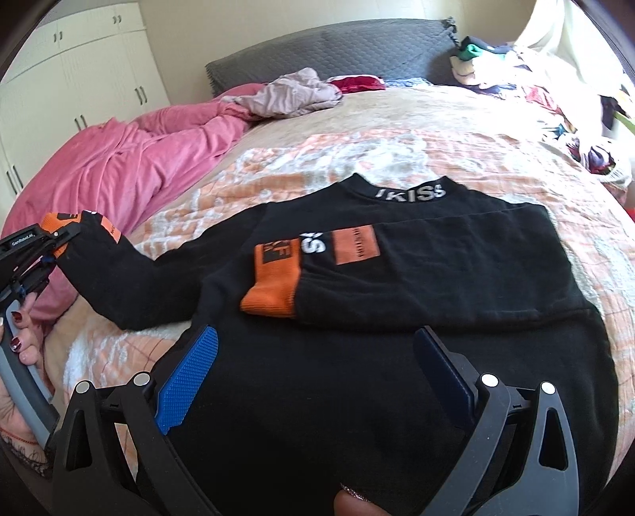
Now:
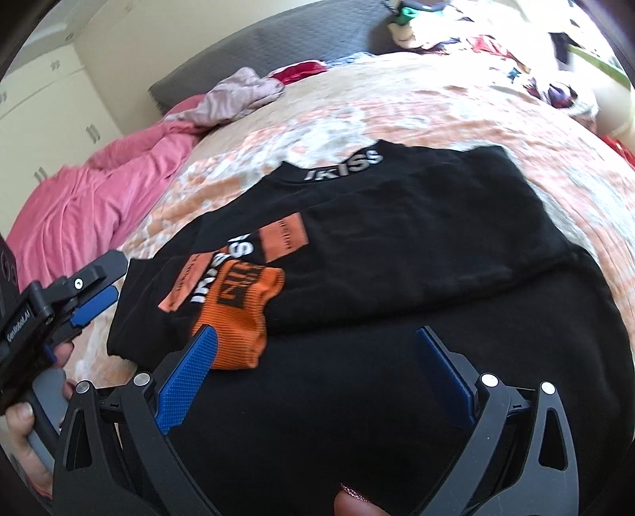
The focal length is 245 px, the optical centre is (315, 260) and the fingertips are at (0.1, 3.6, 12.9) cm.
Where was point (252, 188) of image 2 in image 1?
[321, 191]
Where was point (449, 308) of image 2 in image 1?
[490, 335]
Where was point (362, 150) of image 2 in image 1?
[430, 182]
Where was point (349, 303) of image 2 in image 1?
[415, 315]
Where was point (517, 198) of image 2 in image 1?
[552, 255]
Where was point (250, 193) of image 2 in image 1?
[320, 195]
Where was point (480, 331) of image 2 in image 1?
[511, 355]
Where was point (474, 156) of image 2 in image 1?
[524, 212]
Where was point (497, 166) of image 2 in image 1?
[541, 224]
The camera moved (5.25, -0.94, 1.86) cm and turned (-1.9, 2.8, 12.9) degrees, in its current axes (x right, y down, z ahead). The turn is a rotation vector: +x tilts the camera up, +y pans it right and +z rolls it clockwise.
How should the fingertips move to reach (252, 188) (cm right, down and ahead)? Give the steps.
In image 1: (321, 191)
Lens distortion: too large to triangulate
Depth by eye ≈ 29.8 cm
Right of the camera ≈ -8.1 cm
Down from the camera ≈ -9.2 cm
From the fingertips = (right, down, depth) - fingertips = (-8.1, -9.2, 29.8) - (0.1, 3.6, 12.9) = (-8.2, -12.8, 16.9) cm
Is that point where the fingertips would close? no
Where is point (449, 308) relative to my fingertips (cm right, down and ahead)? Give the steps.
In image 1: (490, 335)
Lens distortion: too large to triangulate
Depth by eye ≈ 13.4 cm
Right of the camera ≈ 8.3 cm
Down from the camera ≈ 3.0 cm
From the fingertips = (right, down, depth) - fingertips = (8.3, 3.0, 13.4) - (0.1, 3.6, 12.9) = (8.2, -0.6, 0.5) cm
Is that point where the fingertips would close? no
